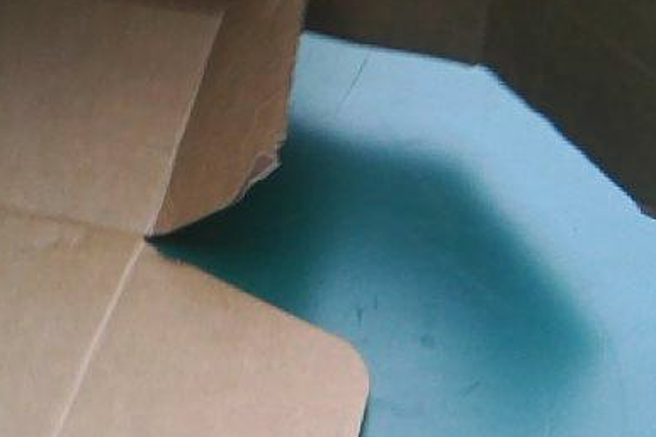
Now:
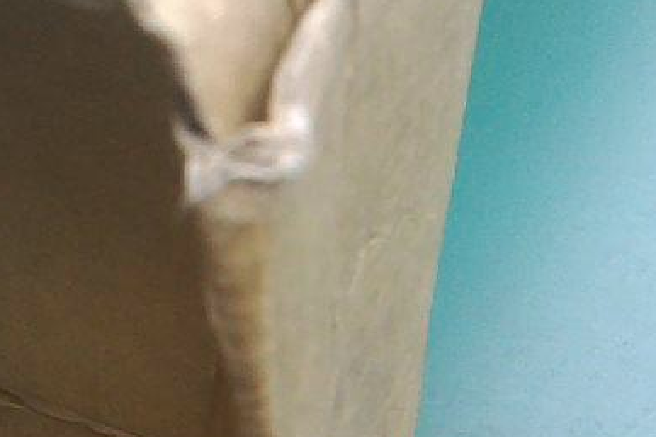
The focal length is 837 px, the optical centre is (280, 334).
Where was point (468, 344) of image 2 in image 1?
out of view
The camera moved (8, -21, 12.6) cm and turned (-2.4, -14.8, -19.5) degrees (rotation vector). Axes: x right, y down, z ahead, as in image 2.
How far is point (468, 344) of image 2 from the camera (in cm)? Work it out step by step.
In image 1: out of view, so can't triangulate
Estimated depth: about 26.9 cm
